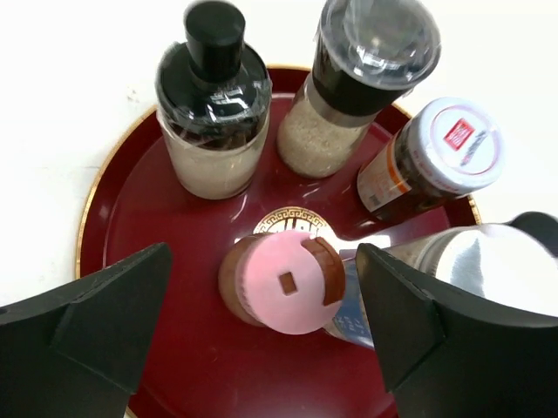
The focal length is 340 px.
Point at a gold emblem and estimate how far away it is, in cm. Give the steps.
Position in the image: (288, 218)
Opposite edges: (262, 218), (327, 223)
Apparent size = sqrt((327 - 262)^2 + (223 - 218)^2) = 65 px
True size: about 5.3 cm
Depth = focal length * true size / apparent size = 340 * 5.3 / 65 = 27.7 cm
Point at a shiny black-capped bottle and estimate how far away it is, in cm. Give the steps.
Position in the image: (214, 83)
Opposite edges: (158, 100), (270, 100)
Apparent size = 270 - 158 = 112 px
True size: about 5.5 cm
Depth = focal length * true size / apparent size = 340 * 5.5 / 112 = 16.7 cm
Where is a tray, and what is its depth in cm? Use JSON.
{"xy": [214, 366], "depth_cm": 23.6}
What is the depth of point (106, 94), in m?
0.275
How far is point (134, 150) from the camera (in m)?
0.252
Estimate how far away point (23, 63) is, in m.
0.269
